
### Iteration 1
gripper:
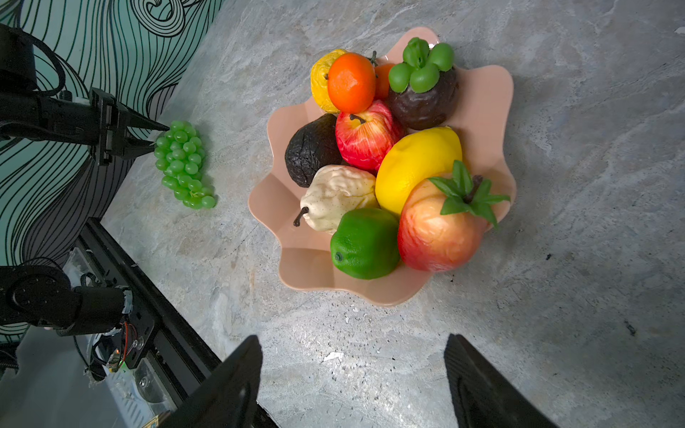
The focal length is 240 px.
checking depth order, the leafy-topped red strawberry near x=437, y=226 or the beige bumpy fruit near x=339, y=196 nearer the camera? The leafy-topped red strawberry
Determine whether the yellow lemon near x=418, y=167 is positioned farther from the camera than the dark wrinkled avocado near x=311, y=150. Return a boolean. False
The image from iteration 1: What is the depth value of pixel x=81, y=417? About 362mm
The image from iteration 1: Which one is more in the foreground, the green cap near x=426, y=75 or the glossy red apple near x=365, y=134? The green cap

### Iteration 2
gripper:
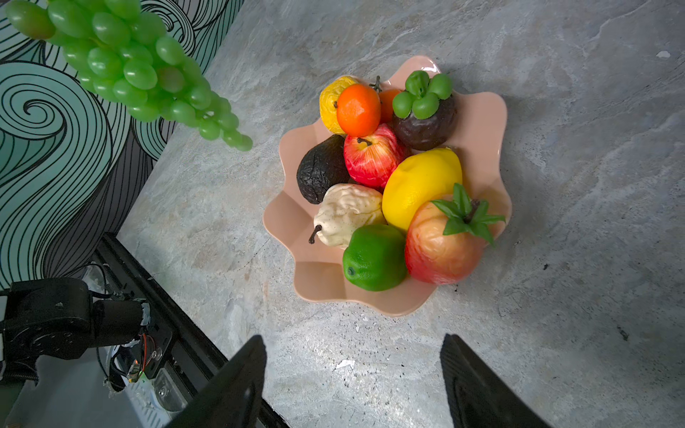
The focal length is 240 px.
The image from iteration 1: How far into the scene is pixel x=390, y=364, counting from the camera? About 218mm
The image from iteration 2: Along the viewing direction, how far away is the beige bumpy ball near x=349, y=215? About 218mm
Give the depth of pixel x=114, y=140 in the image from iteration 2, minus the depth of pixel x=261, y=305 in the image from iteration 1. 256mm
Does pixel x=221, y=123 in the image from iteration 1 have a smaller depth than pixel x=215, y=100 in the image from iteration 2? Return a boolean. False
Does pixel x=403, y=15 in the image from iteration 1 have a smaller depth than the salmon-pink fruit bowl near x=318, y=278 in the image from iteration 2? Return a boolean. False
